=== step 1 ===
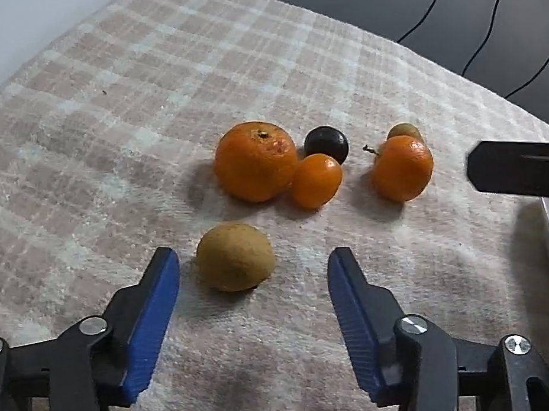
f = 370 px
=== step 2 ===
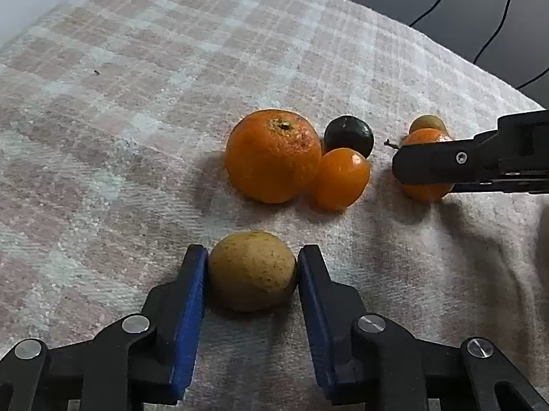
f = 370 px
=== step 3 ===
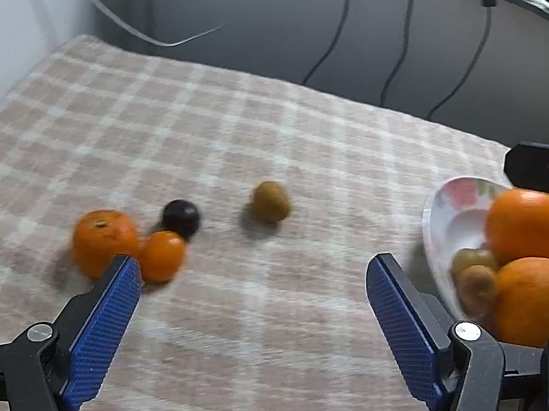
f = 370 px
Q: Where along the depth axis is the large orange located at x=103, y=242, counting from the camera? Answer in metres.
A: around 0.171 m
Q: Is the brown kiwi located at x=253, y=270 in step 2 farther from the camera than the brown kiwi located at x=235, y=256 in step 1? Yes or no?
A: no
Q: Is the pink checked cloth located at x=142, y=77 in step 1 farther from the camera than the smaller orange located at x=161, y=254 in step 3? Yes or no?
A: yes
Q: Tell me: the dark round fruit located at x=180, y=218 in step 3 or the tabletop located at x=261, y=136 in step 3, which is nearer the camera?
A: the dark round fruit
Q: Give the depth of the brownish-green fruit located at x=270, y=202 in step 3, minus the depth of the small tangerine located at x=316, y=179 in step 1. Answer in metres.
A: 0.055 m
